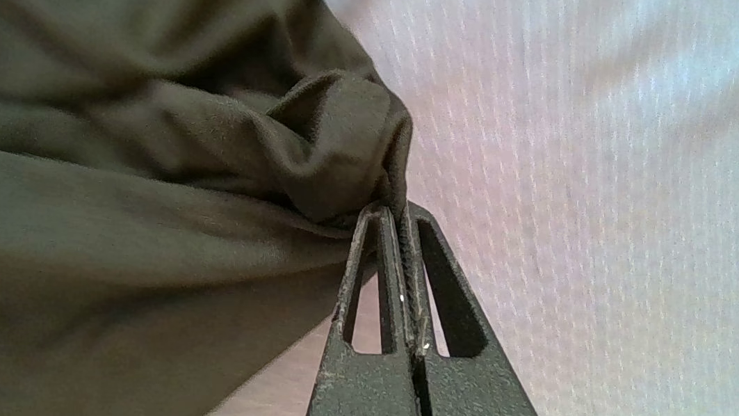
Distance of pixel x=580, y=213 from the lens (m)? Its depth is about 0.198 m.
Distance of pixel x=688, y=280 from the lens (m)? Its depth is about 0.208 m.
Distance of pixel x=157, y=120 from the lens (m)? Its depth is about 0.150 m.
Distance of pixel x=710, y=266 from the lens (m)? Its depth is about 0.207 m.
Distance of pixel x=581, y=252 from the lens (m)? Its depth is about 0.201 m.
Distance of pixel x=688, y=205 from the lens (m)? Its depth is about 0.202 m.
